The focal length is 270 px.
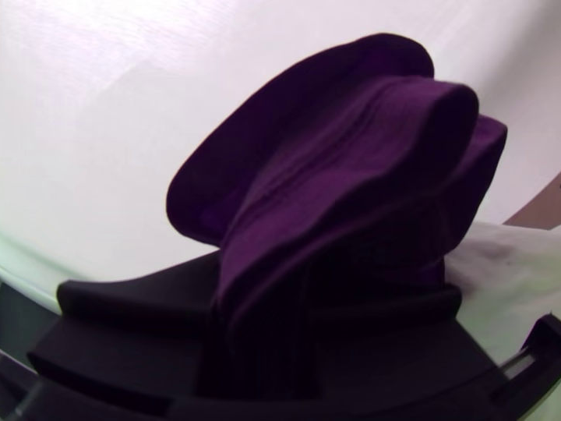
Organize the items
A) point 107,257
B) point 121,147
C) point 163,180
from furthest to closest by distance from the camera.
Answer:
point 107,257 > point 163,180 > point 121,147

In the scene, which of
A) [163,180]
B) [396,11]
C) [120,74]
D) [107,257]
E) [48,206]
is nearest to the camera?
[396,11]

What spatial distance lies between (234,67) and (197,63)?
0.128 ft

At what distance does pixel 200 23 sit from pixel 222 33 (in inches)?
0.97

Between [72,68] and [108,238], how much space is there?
38.5 centimetres

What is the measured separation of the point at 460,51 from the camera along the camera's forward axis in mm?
218

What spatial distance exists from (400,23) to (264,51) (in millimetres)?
147

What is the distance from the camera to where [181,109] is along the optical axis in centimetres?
27.7

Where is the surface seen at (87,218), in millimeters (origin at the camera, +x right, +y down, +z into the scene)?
(-387, 28, 441)

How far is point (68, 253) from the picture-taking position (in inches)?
22.43

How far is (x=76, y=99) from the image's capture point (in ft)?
0.811

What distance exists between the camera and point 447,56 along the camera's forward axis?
0.226 m

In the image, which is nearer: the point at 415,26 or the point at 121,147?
the point at 415,26

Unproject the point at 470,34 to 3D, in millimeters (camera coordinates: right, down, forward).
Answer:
(227, -191, 199)

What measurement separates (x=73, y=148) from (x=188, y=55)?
242mm

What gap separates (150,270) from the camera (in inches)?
23.40

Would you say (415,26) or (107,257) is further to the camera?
(107,257)

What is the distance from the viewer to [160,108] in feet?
0.897

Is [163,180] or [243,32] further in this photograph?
[163,180]

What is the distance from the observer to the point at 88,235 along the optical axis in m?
0.489

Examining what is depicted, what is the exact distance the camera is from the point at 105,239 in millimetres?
499

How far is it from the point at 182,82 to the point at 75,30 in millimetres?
152

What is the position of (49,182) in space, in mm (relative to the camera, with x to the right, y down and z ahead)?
(-429, -38, 360)
